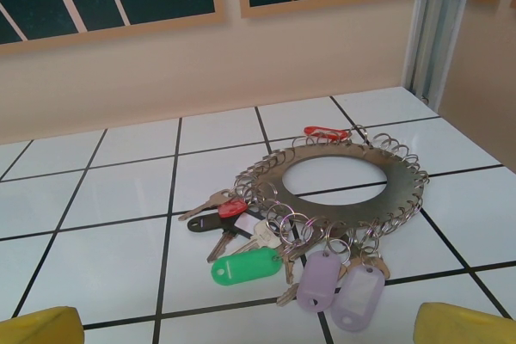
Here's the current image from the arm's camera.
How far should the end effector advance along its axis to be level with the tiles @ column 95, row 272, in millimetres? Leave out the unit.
131
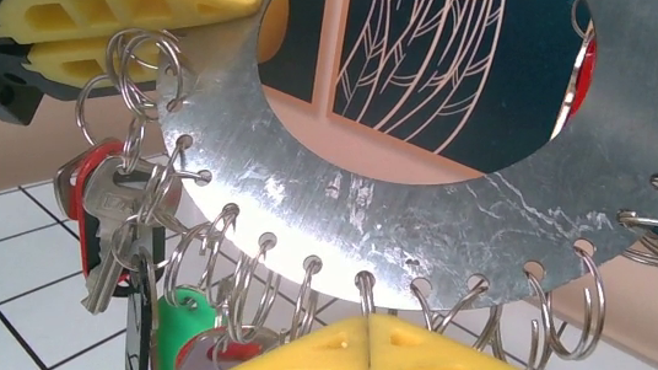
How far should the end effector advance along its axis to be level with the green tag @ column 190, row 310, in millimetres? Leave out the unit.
28
